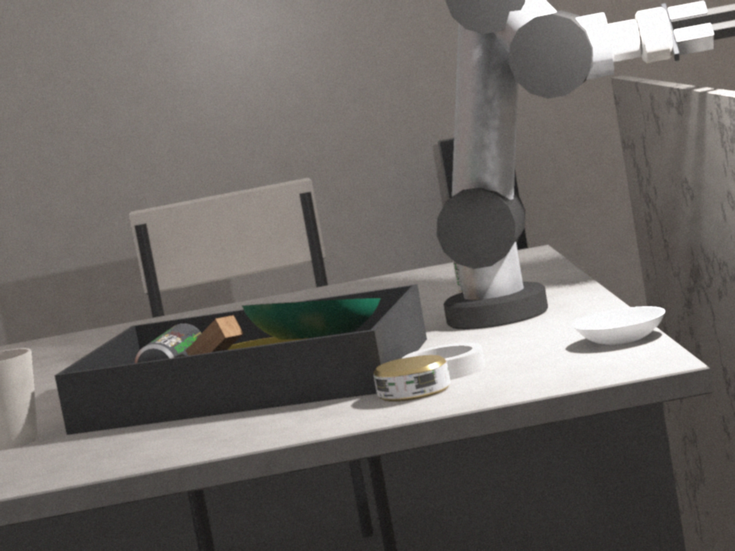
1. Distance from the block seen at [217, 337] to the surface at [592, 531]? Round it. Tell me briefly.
About 2.0 m.
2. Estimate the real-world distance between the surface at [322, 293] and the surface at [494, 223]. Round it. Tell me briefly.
0.6 m
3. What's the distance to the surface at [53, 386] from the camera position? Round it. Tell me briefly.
Around 2.6 m.
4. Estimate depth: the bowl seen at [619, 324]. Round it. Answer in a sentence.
It's about 2.3 m away.
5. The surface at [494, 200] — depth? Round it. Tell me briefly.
About 2.5 m.
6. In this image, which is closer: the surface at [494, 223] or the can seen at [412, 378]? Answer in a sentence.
The can seen at [412, 378] is the nearer one.
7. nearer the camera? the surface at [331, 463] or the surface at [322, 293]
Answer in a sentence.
The surface at [331, 463] is nearer.
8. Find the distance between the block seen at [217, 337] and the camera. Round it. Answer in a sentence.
That's 2.3 m.
